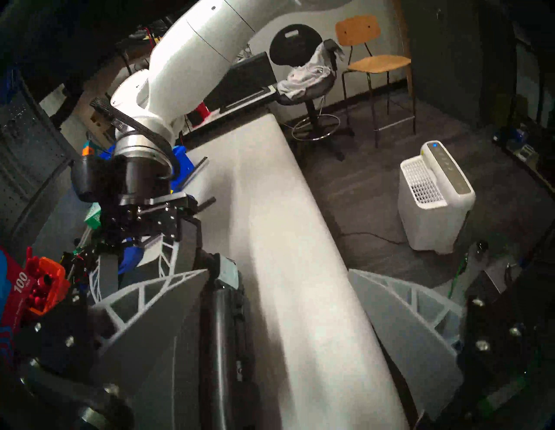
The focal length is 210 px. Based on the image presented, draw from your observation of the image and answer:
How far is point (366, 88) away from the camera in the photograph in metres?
2.289

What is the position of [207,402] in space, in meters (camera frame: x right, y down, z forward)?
(-0.048, 0.129, 0.124)

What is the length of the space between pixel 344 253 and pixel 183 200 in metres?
1.165

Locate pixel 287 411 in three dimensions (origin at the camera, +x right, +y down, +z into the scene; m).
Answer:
(0.011, 0.195, 0.181)

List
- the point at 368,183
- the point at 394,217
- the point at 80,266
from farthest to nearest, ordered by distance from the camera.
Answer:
the point at 368,183 → the point at 394,217 → the point at 80,266

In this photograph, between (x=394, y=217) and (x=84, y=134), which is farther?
(x=394, y=217)

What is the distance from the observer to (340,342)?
21.1 centimetres

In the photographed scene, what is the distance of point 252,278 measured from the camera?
0.985 feet

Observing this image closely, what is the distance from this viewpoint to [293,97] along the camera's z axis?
1.484 meters

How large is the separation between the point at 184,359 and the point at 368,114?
255.3 cm

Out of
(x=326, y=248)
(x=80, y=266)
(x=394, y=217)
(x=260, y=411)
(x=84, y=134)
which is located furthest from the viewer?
(x=394, y=217)

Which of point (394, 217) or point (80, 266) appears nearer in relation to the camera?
point (80, 266)

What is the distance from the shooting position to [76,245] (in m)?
0.504

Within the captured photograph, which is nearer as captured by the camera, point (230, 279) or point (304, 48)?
point (230, 279)

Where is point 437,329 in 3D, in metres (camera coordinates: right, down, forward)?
(0.051, 0.036, 0.058)

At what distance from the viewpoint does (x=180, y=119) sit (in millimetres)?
292

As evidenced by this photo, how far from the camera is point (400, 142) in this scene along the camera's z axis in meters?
1.681

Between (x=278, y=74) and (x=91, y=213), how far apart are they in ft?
6.835

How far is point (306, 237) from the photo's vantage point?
1.035ft

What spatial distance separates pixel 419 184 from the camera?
902 millimetres

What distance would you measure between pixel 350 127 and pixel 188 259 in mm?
2273

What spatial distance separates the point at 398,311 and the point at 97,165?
252mm

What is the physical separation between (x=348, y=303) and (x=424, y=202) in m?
0.825
